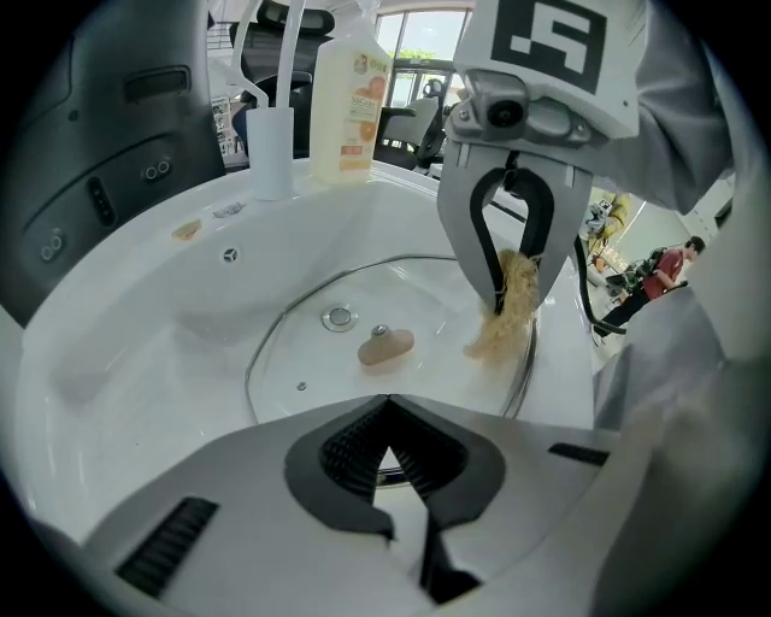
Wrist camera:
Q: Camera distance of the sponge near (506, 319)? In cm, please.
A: Looks like 9.4cm.
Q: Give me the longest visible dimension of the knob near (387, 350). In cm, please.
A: Roughly 7.6cm at its longest.
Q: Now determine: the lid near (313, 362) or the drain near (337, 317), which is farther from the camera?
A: It would be the drain.
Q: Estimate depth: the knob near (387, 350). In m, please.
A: It's 0.231m away.
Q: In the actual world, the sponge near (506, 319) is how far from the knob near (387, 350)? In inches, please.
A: Roughly 6.3in.
